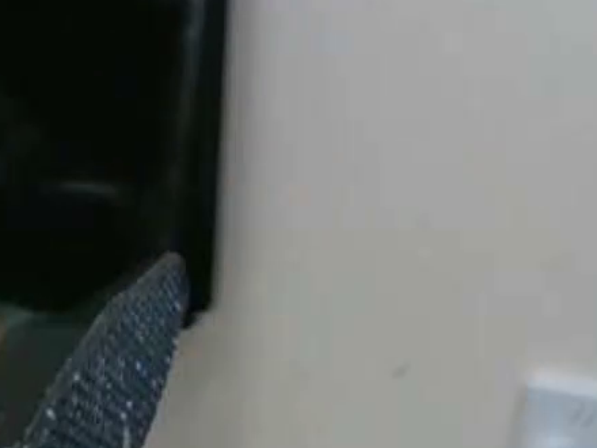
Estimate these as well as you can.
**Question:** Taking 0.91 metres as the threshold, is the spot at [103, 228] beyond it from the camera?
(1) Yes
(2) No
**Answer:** 2

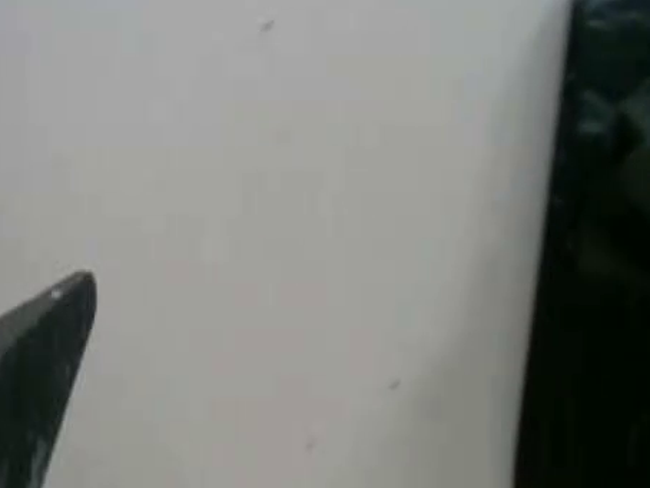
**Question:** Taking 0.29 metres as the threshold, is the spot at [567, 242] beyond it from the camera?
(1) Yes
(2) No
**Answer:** 1

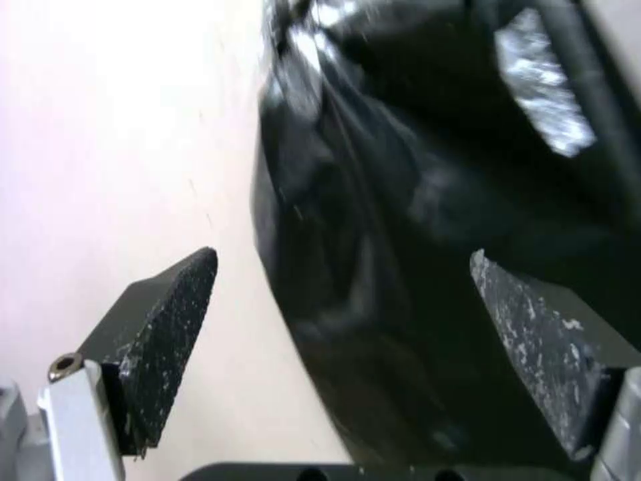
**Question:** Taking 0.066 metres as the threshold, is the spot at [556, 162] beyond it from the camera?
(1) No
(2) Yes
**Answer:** 2

